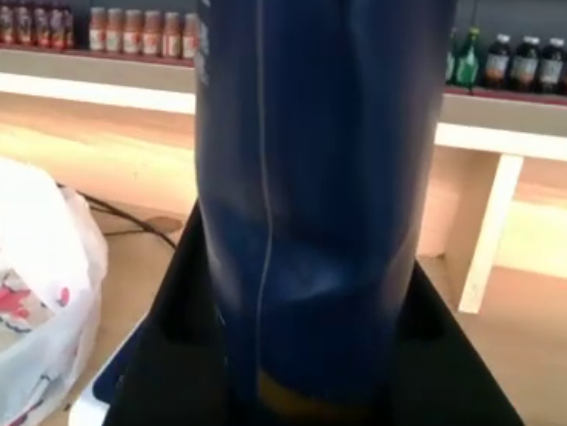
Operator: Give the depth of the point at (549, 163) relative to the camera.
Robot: Roughly 20.2 inches.
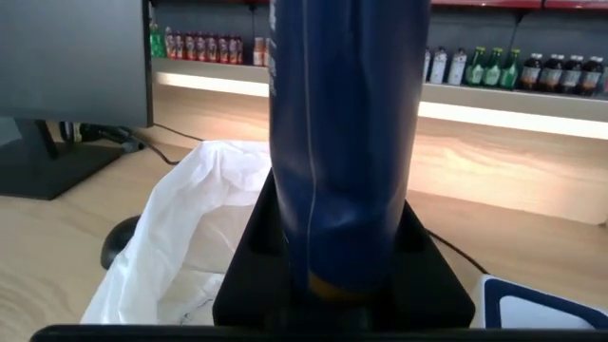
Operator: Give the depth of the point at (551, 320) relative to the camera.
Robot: Roughly 9.3 inches.
